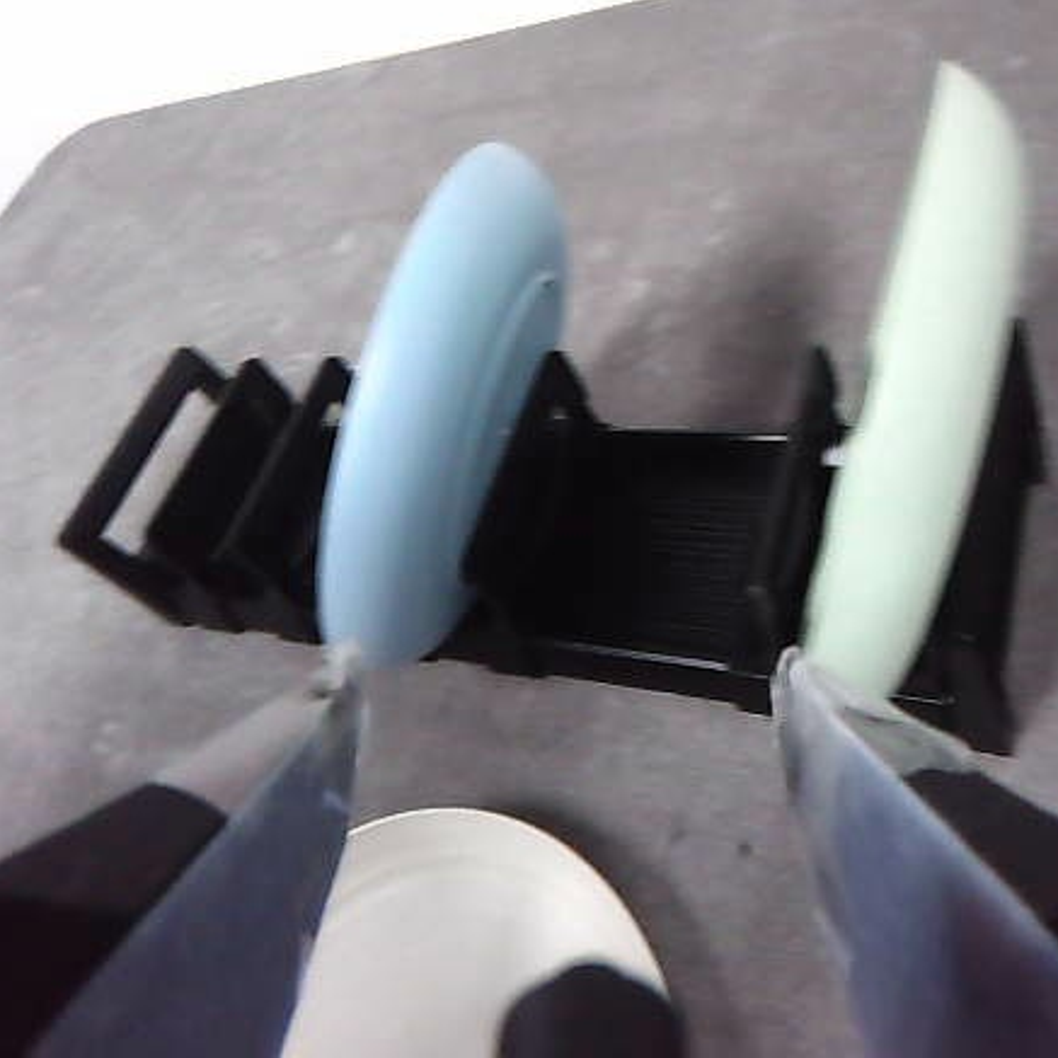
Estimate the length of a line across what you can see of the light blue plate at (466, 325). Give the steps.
True size ≈ 17.3 cm
Edges: (357, 649), (524, 156)
Size in pixels = √((524 - 357)² + (649 - 156)²) = 521 px
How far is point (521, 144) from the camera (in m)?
0.69
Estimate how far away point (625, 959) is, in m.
0.34
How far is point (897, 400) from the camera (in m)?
0.23
